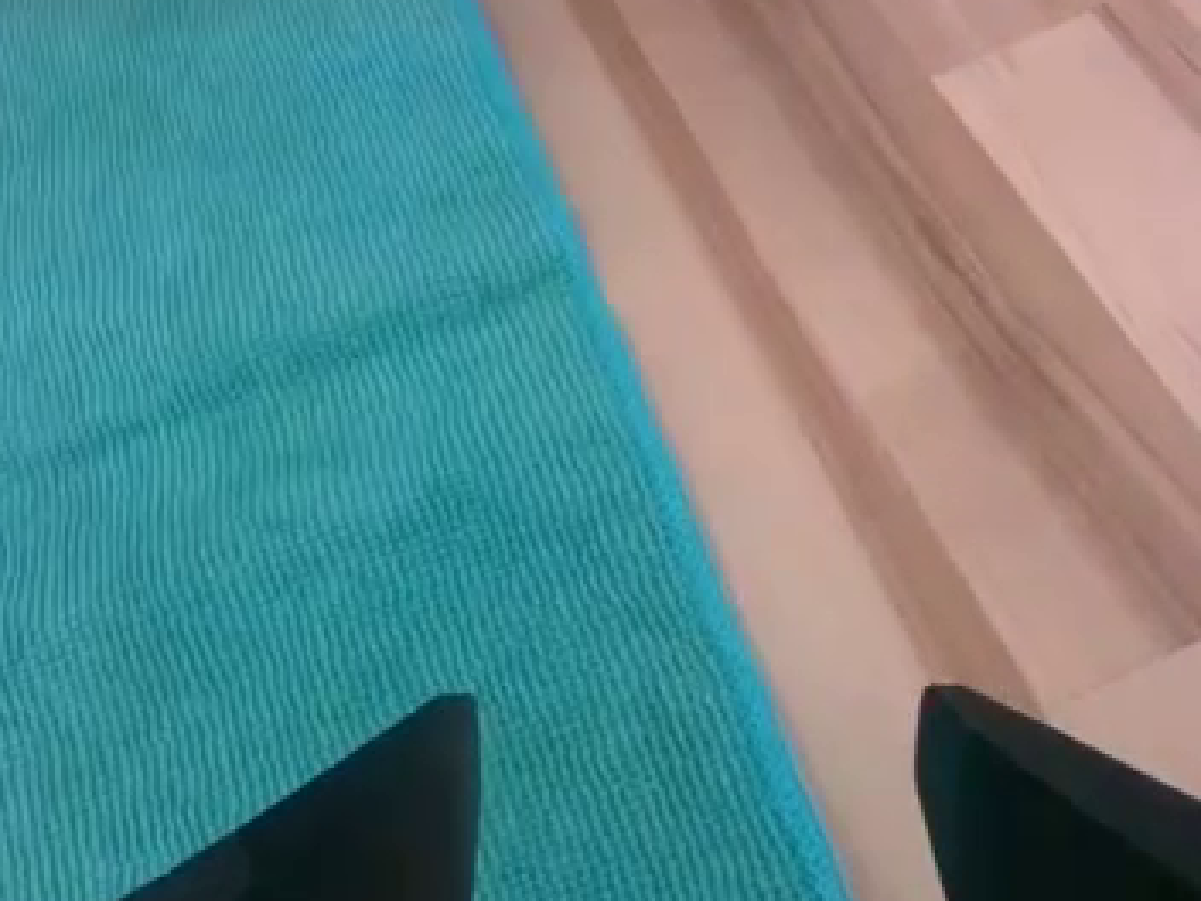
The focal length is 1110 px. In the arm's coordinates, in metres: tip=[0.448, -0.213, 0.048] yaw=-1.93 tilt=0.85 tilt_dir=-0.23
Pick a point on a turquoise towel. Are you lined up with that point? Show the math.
Turquoise towel: at (76, 445)
Spot straight below the gripper: (715, 856)
Gap right in the image ≈ -0.110 m
Gap up in the image ≈ 0.074 m
Image right, in the arm's axes = (cos(yaw), sin(yaw)) = (cos(-1.93), sin(-1.93)) = (-0.352, -0.936)
Image up, in the arm's axes = (-sin(yaw), cos(yaw)) = (0.936, -0.352)
Move = gap right · image right + gap up · image up = -0.110 · (-0.352, -0.936) + 0.074 · (0.936, -0.352) = (0.108, 0.077) m
New position = tip + move = (0.448, -0.213) + (0.108, 0.077) = (0.556, -0.136) m
Length of the move = √(0.108² + 0.077²) = 0.133 m
Lined up (within 0.02 m)? 0.133 ≥ 0.02, so no
